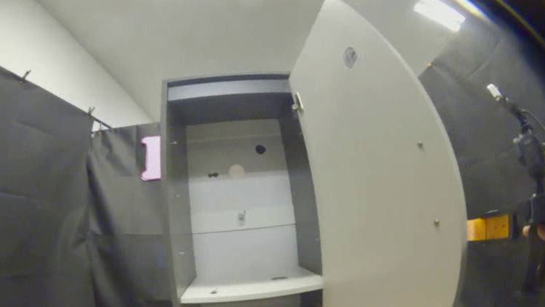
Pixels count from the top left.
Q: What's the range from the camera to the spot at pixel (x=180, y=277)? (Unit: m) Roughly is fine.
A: The camera is 0.45 m from the spot at pixel (x=180, y=277).
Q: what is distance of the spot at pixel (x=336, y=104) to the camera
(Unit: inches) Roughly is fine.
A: Looks like 19 in.
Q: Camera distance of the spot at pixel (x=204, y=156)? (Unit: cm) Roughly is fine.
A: Looks like 79 cm.
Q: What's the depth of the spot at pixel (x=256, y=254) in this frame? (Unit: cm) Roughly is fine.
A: The spot at pixel (x=256, y=254) sits about 69 cm away.
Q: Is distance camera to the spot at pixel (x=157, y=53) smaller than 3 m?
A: Yes
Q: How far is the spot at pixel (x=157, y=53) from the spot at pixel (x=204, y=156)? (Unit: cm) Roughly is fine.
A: Straight line: 209 cm.
